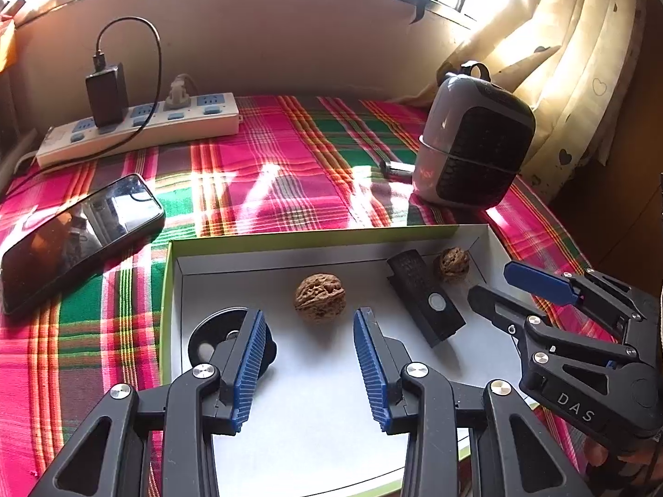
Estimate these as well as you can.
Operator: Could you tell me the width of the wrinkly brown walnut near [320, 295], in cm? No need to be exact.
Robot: ~3cm
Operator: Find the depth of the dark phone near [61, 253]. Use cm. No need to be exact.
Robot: ~15cm
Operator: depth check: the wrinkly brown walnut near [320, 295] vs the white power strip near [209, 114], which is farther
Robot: the white power strip
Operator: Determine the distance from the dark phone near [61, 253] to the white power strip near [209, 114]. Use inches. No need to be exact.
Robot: ~8in
